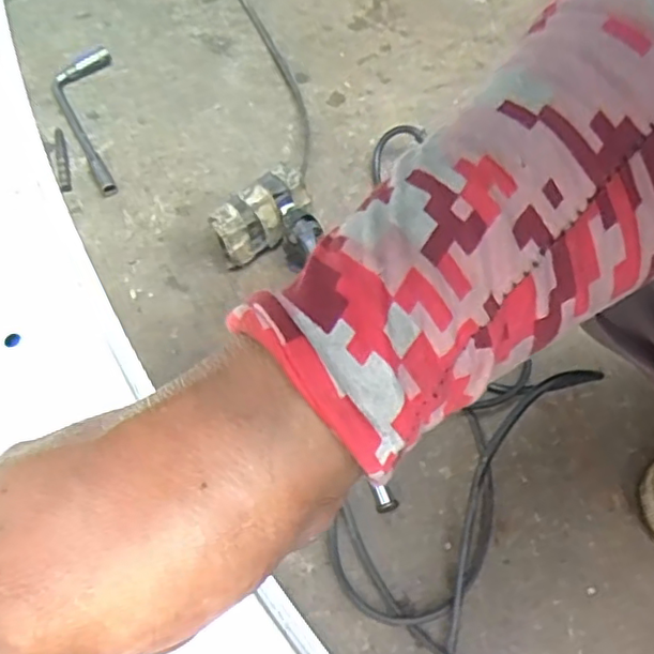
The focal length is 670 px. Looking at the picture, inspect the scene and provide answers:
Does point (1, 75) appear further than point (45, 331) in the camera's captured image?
Yes

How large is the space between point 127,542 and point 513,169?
113 millimetres

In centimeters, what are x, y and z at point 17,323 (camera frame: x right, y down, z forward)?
(-25.7, -0.1, 56.1)

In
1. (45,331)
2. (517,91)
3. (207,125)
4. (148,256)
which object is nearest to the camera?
(517,91)

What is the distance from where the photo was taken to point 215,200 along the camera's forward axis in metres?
0.653

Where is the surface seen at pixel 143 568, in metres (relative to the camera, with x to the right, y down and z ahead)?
(-0.035, 0.047, 0.125)

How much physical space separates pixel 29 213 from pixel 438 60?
0.440 meters

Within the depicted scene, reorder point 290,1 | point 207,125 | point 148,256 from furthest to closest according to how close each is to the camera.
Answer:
point 290,1 → point 207,125 → point 148,256

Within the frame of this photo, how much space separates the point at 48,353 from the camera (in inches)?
21.96

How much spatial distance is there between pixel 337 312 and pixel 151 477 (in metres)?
0.051

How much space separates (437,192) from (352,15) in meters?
0.682

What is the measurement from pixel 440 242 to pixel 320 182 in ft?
1.741

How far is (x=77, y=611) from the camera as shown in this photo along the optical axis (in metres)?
0.123

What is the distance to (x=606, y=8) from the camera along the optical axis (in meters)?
0.163

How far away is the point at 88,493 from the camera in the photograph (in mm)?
131

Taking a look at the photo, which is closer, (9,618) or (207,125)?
(9,618)

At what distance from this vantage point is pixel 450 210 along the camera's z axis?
150mm

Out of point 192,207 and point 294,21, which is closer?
point 192,207

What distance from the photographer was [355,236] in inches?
5.98

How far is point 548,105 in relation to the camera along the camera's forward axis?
0.156 metres

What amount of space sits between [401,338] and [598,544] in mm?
427

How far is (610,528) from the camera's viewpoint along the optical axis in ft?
1.623

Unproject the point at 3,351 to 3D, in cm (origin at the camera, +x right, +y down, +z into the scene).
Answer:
(-26.4, 2.1, 54.9)
